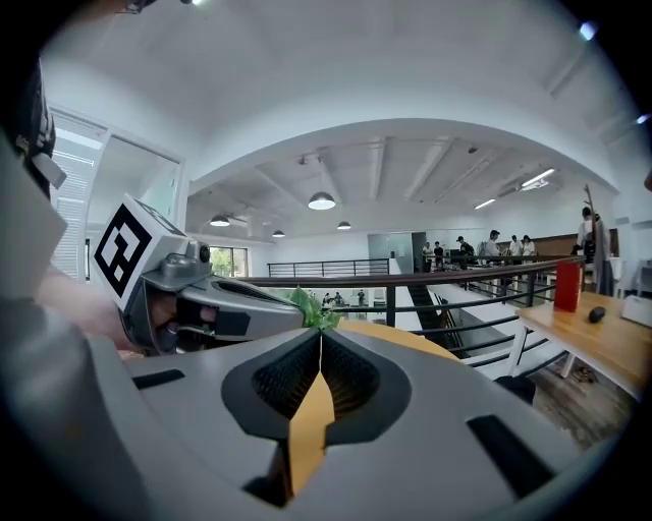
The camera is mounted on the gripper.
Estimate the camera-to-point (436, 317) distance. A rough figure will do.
3.9 metres
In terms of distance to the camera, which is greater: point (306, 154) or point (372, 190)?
point (372, 190)
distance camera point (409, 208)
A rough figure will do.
5.7 metres
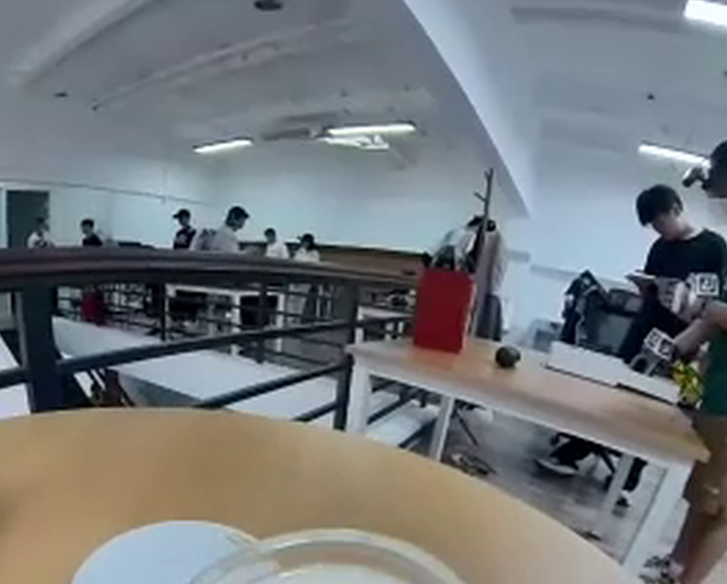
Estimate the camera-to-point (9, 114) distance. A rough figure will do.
4.7 metres
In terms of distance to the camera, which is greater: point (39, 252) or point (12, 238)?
point (12, 238)
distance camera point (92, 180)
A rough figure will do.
6.0 metres
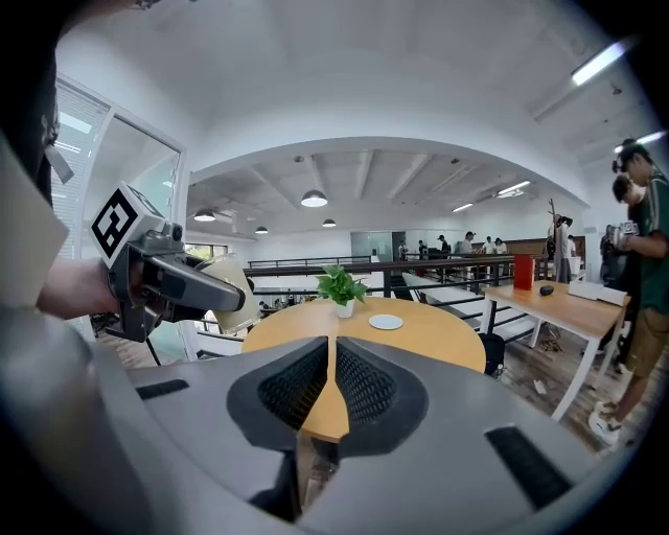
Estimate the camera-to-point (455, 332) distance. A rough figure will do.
0.5 metres
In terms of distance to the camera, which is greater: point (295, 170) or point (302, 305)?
point (295, 170)
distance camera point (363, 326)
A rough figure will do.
0.7 metres
